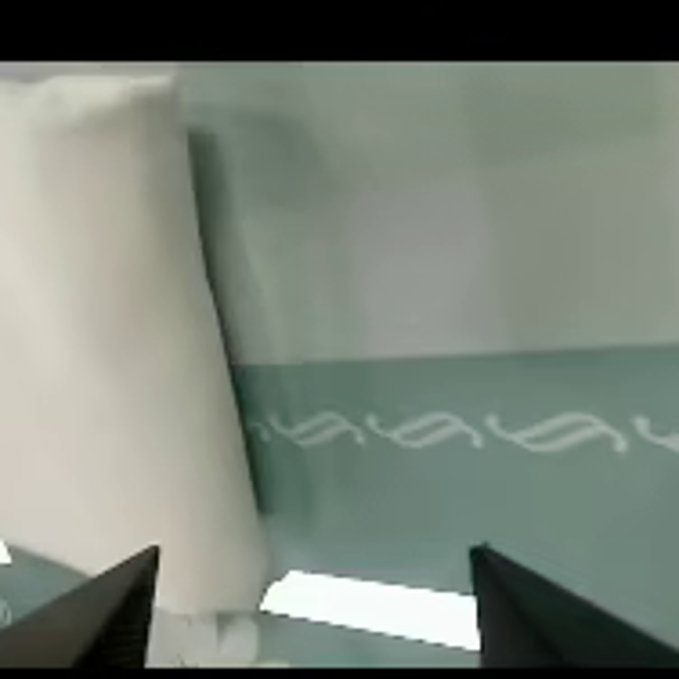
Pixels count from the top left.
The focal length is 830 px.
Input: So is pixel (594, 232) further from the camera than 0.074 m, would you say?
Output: Yes.
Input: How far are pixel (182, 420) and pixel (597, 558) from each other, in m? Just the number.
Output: 0.118
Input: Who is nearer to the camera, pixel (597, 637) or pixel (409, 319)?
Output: pixel (597, 637)
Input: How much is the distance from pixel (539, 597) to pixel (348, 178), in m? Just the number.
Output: 0.105
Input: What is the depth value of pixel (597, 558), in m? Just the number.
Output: 0.193
